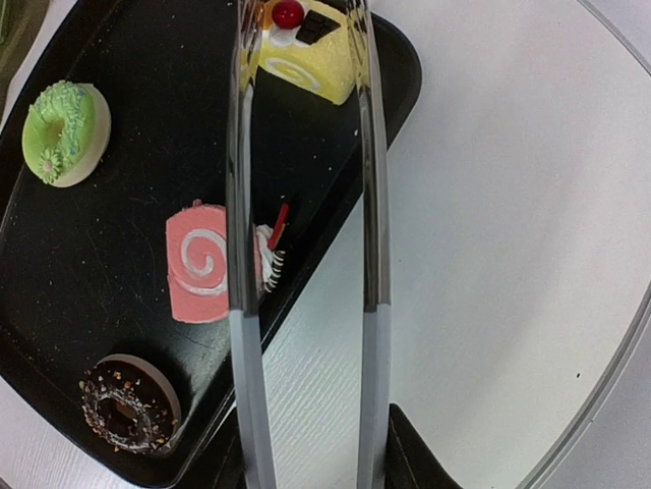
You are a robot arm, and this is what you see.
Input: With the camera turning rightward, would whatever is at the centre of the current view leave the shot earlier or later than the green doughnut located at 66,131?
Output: later
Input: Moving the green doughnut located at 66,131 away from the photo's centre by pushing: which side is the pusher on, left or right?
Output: right
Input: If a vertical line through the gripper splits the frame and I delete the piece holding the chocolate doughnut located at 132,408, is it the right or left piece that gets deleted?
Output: left
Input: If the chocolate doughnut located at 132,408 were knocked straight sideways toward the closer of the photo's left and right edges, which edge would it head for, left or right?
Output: left
